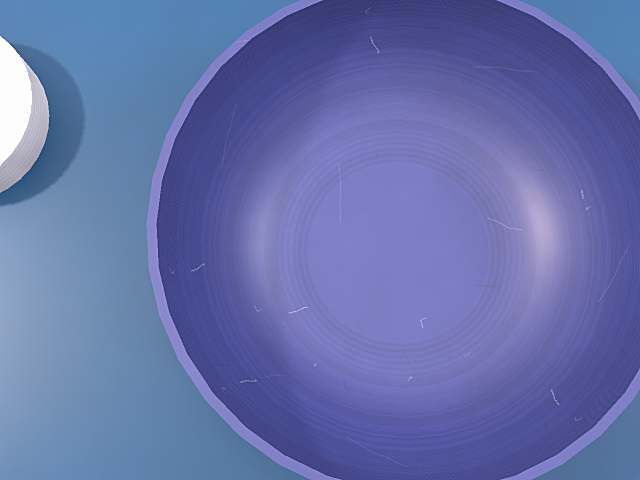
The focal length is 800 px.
How far from the camera would you say the spot at pixel [329, 251] is? No need to be exact. Answer in a sentence.
The spot at pixel [329, 251] is at a depth of 29 centimeters.
Is the bowl at [405, 239] more distant from the camera than 55 centimeters?
No
What's the camera's distance to the spot at pixel [61, 304]? No need to be exact. Answer in a sentence.
Measured from the camera, the spot at pixel [61, 304] is 29 centimeters away.
What's the range from the camera to the spot at pixel [519, 422]? No need to be exact. Answer in a sentence.
The spot at pixel [519, 422] sits 26 centimeters from the camera.
Judge whether the spot at pixel [334, 187] lies more than 16 centimeters away from the camera.
Yes
What is the direct line distance between the spot at pixel [566, 261] and the bowl at [405, 239]? No need to be exact. Answer in a sentence.
Taking depth into account, the spot at pixel [566, 261] and the bowl at [405, 239] are 6 centimeters apart.
The spot at pixel [566, 261] is less than 45 centimeters from camera, true?
Yes
Distance from the spot at pixel [61, 304] to the spot at pixel [329, 251]? No need to be exact. Answer in a sentence.
The spot at pixel [329, 251] and the spot at pixel [61, 304] sit about 10 centimeters from each other.
